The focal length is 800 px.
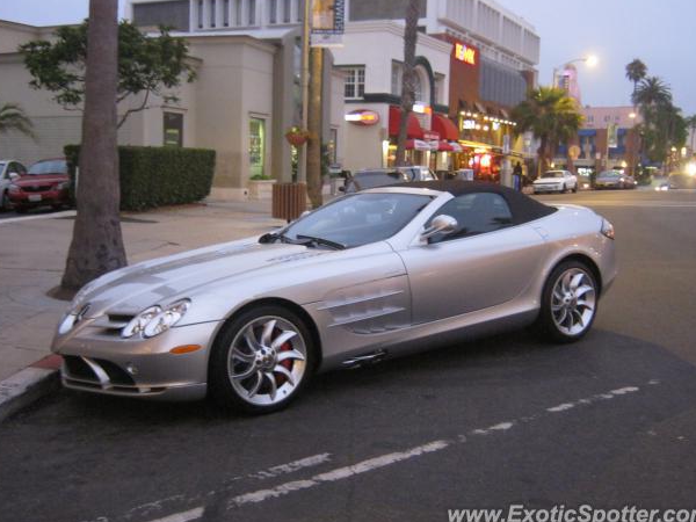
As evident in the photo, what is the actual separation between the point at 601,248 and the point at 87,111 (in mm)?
5453

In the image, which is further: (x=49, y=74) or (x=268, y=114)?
(x=268, y=114)

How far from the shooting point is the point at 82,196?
8641 mm

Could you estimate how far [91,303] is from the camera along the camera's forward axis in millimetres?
5235

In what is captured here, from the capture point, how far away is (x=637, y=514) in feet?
11.7

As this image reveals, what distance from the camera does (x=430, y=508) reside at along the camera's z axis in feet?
11.9

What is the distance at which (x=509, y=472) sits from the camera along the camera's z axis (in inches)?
159

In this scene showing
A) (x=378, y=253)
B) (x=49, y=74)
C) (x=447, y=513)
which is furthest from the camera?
(x=49, y=74)

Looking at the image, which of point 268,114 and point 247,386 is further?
point 268,114

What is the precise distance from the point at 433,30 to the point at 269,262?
52148mm

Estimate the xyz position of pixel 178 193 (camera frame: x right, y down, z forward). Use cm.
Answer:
(-456, -182, 2140)

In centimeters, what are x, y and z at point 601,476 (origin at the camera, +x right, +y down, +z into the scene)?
(128, 109, 400)

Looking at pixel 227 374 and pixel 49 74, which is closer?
pixel 227 374

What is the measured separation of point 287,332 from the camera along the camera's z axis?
5031 mm

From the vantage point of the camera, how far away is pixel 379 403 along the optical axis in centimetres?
525

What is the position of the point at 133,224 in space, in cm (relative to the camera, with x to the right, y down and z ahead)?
(-466, -80, 1738)

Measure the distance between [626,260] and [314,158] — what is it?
31.7 feet

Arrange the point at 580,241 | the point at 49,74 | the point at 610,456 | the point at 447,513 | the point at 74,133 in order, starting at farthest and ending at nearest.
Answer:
the point at 74,133 → the point at 49,74 → the point at 580,241 → the point at 610,456 → the point at 447,513

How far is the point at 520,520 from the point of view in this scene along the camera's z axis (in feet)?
11.6

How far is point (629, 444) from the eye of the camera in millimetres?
4415

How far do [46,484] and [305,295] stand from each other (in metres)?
1.87

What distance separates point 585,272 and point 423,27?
50854 mm

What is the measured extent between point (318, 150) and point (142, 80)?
4.90 metres
